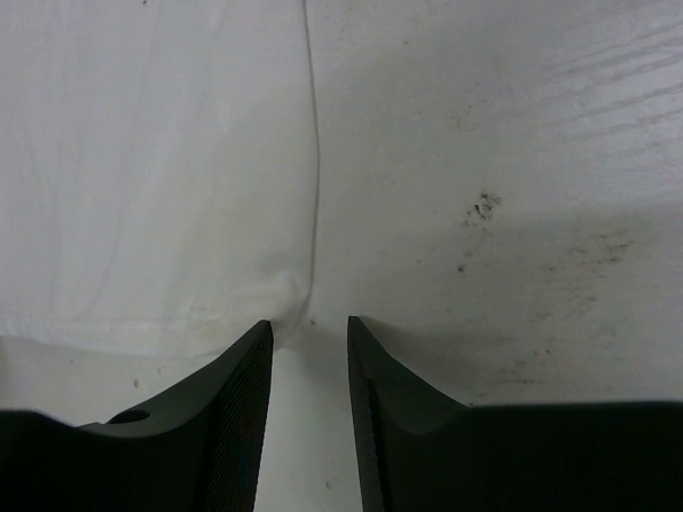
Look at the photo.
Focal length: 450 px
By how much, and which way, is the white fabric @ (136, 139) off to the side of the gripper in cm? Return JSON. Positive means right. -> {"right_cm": -8.0}
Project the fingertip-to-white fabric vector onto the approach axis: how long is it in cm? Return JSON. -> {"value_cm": 9.8}
